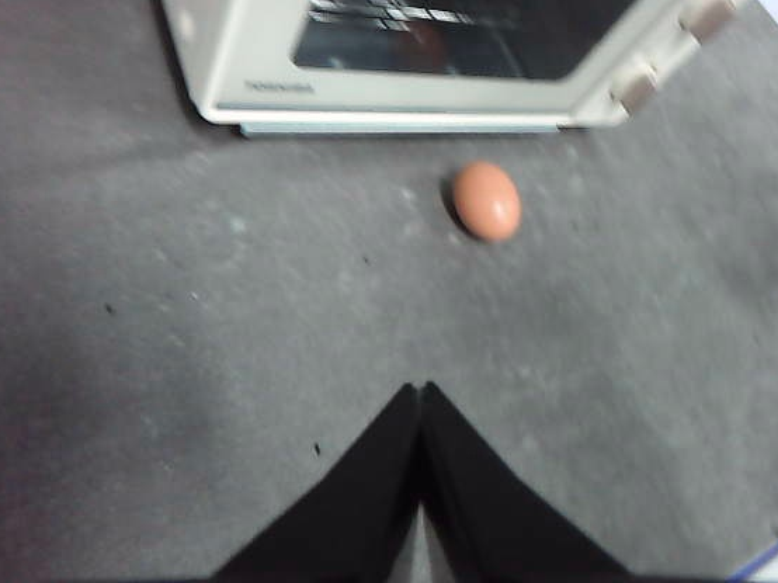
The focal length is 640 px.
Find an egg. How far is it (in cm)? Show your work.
Pixel: (486, 197)
Edge pixels: (473, 162), (499, 240)
Span in the image = √((499 − 473)² + (240 − 162)²) = 82 px
Real span ≈ 6.1 cm
Depth = focal length × real span / span in the image = 640 × 6.1 / 82 = 47.6 cm
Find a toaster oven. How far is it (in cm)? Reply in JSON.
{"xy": [318, 20], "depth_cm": 33.6}
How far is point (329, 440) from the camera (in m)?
0.330
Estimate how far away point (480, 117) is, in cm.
48.0
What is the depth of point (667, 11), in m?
0.447
